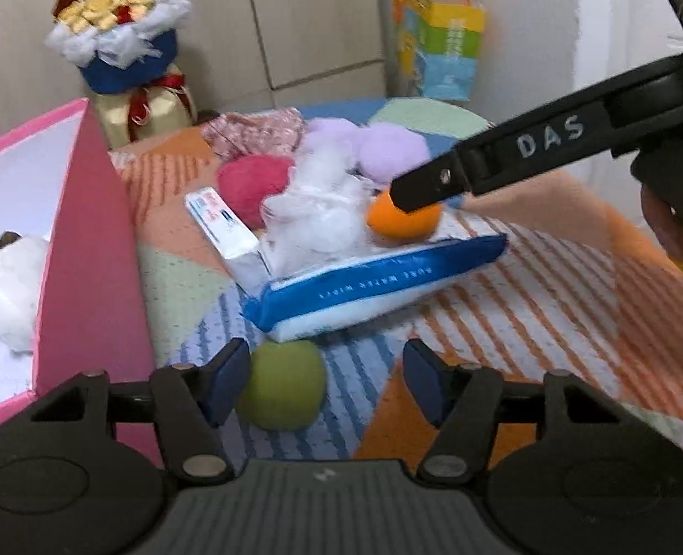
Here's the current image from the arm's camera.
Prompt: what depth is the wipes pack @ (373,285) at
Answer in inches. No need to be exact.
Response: 7 inches.

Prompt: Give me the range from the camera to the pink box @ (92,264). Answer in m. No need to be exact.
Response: 0.16 metres.

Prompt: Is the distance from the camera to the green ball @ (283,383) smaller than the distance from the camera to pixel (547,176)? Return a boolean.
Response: True

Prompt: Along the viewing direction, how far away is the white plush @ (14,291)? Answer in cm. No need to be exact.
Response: 18 centimetres.

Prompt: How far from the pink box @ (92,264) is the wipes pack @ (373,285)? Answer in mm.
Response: 130 millimetres.

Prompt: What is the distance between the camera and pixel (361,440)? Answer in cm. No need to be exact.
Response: 18 centimetres.

